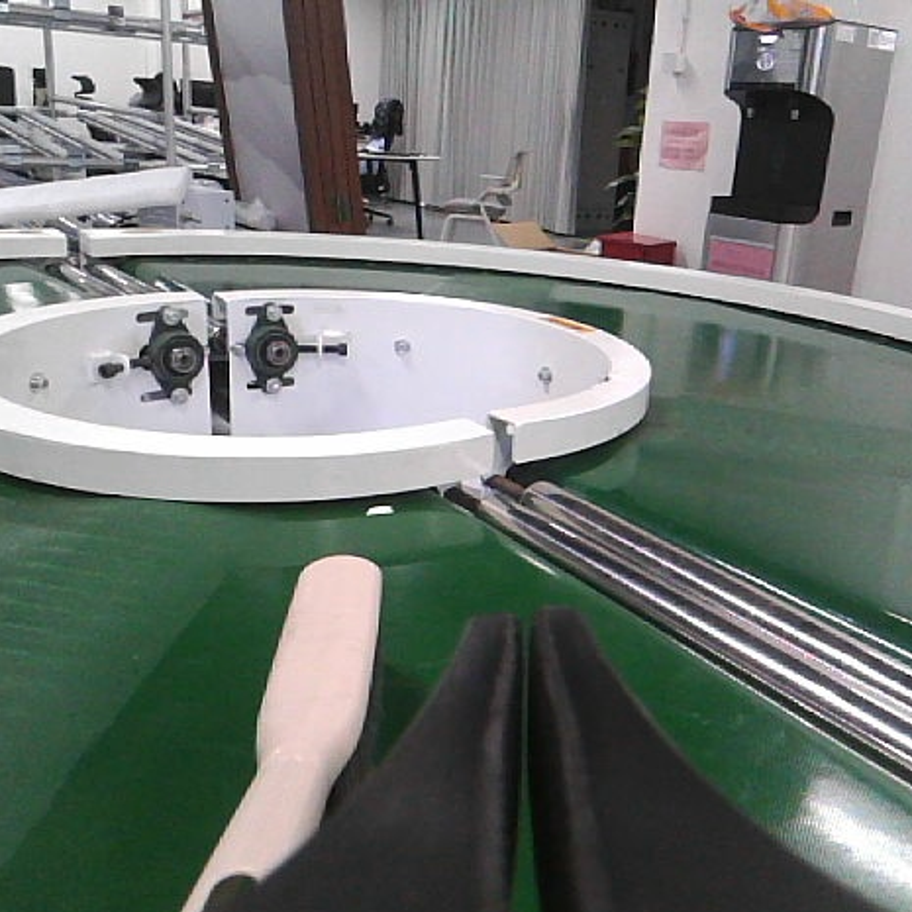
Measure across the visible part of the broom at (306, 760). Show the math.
Physical size ≈ 3.1 cm
Endpoints: (255, 742), (340, 772)
Apparent size = √((340 − 255)² + (772 − 742)²) = 90 px
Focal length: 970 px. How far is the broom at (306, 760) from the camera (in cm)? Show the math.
Depth = focal length × physical size ÷ apparent size = 970 × 3.1 ÷ 90 = 33.4 cm
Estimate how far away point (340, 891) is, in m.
0.063
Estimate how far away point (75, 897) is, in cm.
32.1
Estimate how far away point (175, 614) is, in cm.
49.6
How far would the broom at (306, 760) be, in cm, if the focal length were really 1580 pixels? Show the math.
Depth = focal length × physical size ÷ apparent size = 1580 × 3.1 ÷ 90 = 54.4 cm
